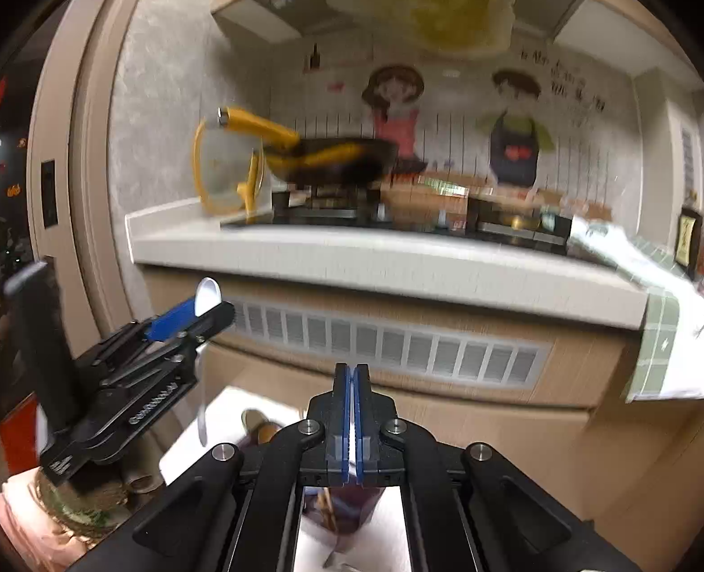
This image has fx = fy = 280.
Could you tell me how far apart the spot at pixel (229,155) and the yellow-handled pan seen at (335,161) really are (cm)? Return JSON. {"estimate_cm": 36.5}
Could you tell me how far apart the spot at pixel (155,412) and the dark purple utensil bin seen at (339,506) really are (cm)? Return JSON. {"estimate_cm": 25.2}
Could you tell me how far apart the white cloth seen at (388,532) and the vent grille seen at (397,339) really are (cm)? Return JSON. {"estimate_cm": 27.7}
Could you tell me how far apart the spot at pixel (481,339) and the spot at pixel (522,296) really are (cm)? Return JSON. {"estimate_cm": 8.5}
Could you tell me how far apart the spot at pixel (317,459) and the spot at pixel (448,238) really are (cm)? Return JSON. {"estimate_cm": 31.7}
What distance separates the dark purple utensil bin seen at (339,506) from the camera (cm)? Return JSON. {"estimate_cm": 24.4}
